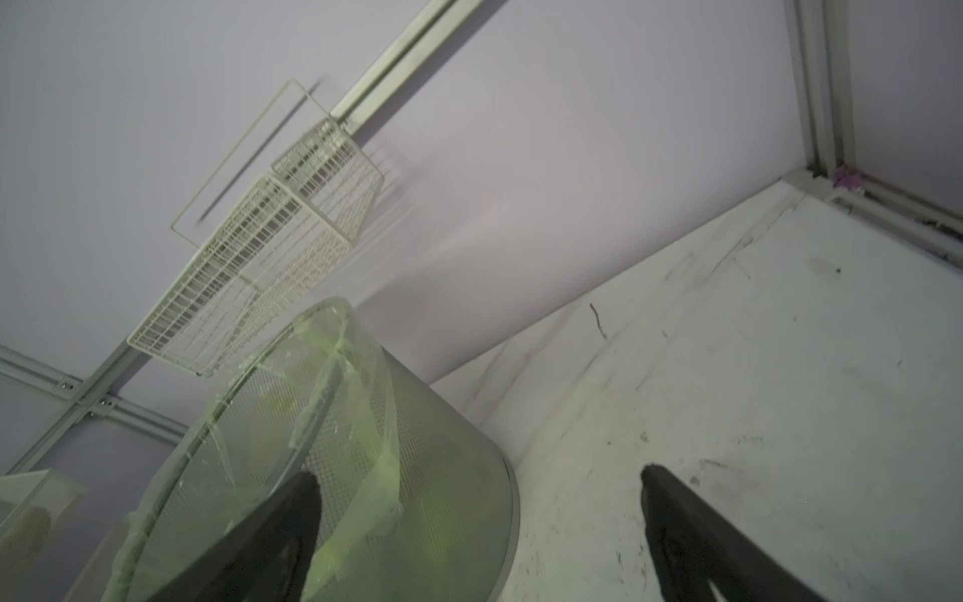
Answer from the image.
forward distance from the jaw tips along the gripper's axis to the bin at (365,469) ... 95 mm
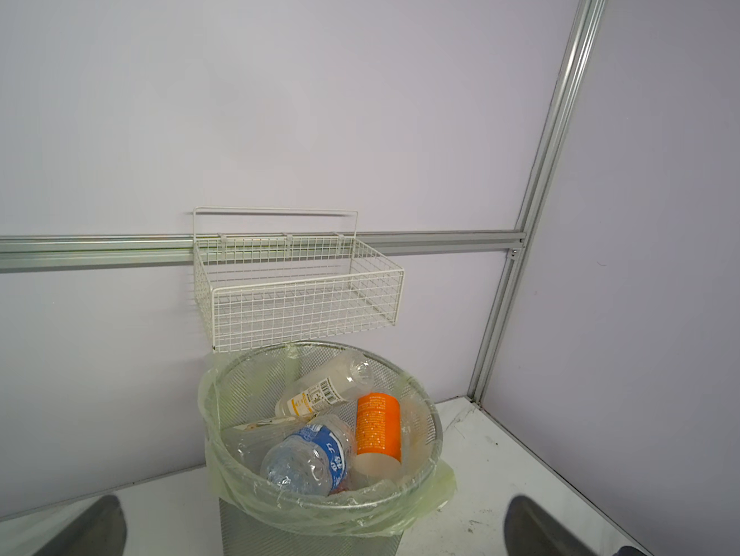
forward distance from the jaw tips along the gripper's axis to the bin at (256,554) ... 175 mm
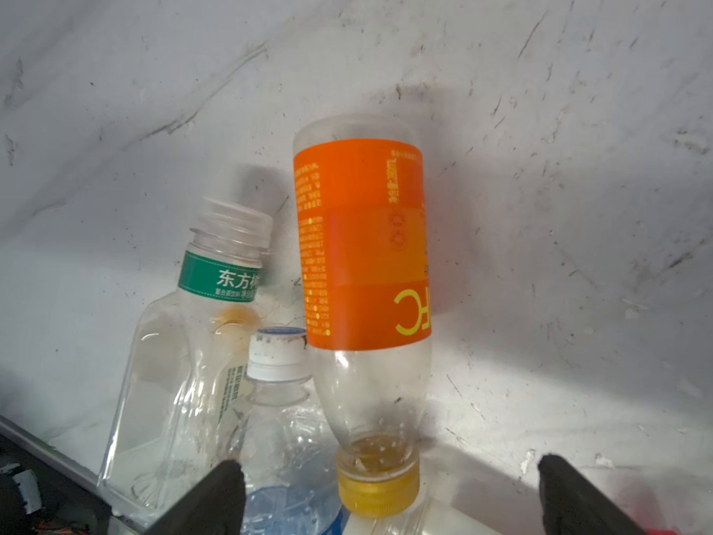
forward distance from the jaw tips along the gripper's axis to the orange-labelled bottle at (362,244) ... 59 mm
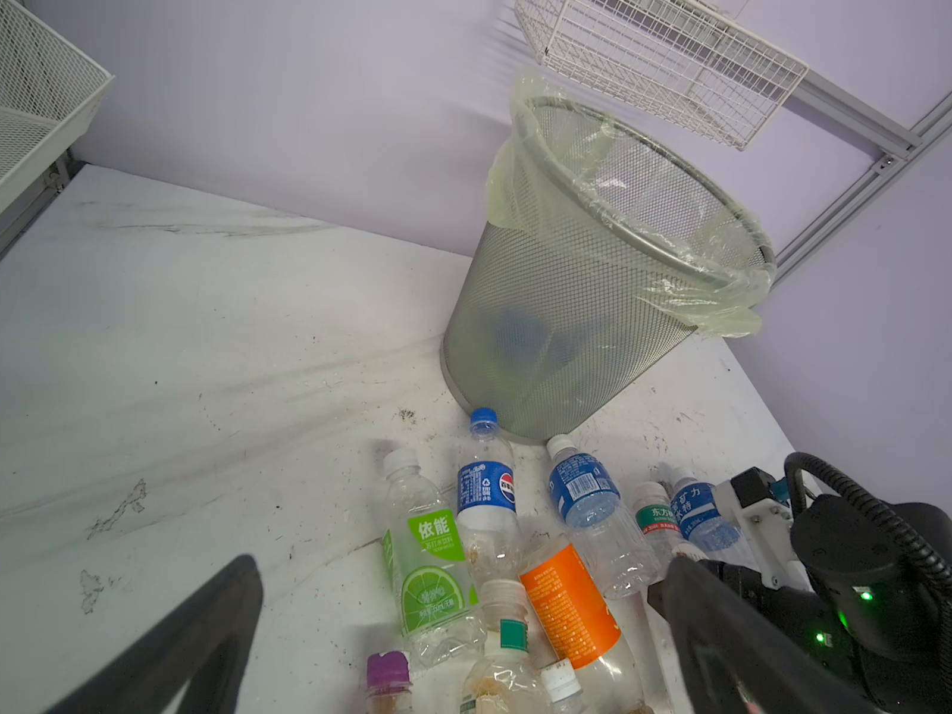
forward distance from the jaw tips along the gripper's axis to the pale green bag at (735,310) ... 230 mm
